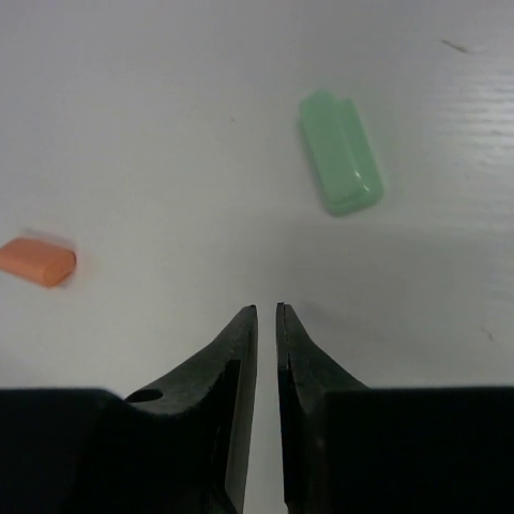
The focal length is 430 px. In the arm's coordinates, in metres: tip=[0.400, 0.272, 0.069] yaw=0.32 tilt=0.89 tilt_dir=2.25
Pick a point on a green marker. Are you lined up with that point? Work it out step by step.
Green marker: pixel (349, 179)
Spot straight below the gripper: (305, 299)
Offset right in the picture ≈ 0.022 m
Offset up in the picture ≈ 0.050 m
Picture right, in the arm's axes = (cos(yaw), sin(yaw)) = (cos(0.32), sin(0.32)) = (0.949, 0.315)
Picture up, in the arm's axes = (-sin(yaw), cos(yaw)) = (-0.315, 0.949)
Move = offset right × picture right + offset up × picture up = 0.022 × (0.949, 0.315) + 0.050 × (-0.315, 0.949) = (0.005, 0.054) m
Goal = tip + move = (0.400, 0.272) + (0.005, 0.054) = (0.405, 0.326) m
Distance to move = √(0.005² + 0.054²) = 0.054 m
Lined up (within 0.02 m)? 0.054 ≥ 0.02, so no
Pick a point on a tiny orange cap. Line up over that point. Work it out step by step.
Tiny orange cap: pixel (38, 261)
Spot straight below the gripper: (305, 299)
Offset right in the picture ≈ -0.143 m
Offset up in the picture ≈ 0.016 m
Picture right, in the arm's axes = (cos(yaw), sin(yaw)) = (cos(0.32), sin(0.32)) = (0.949, 0.315)
Picture up, in the arm's axes = (-sin(yaw), cos(yaw)) = (-0.315, 0.949)
Move = offset right × picture right + offset up × picture up = -0.143 × (0.949, 0.315) + 0.016 × (-0.315, 0.949) = (-0.141, -0.030) m
Goal = tip + move = (0.400, 0.272) + (-0.141, -0.030) = (0.259, 0.242) m
Distance to move = √((-0.141)² + (-0.030)²) = 0.144 m
Lined up to begin with (within 0.02 m)? 0.144 ≥ 0.02, so no
